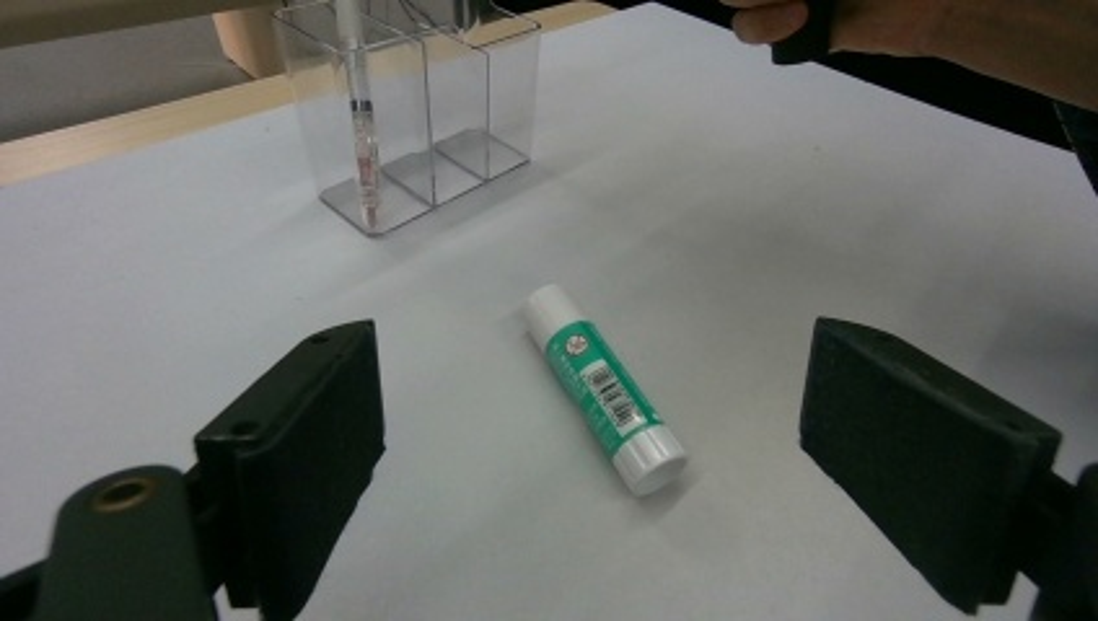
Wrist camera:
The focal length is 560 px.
<question>What's the z-distance of the organizer from the camera? Use centimeters. Tell me briefly.</question>
<answer>Somewhere near 27.6 cm.</answer>
<question>Does the width of the glue stick exceed 1 cm? Reply YES or NO.</question>
<answer>YES</answer>
<question>Of the pen and the glue stick, which has the smaller depth? Answer in a sentence.</question>
<answer>It looks like the glue stick is nearer.</answer>
<question>Let me know the length of the glue stick. Use centimeters. Tell me briefly.</question>
<answer>Roughly 9.8 cm at its longest.</answer>
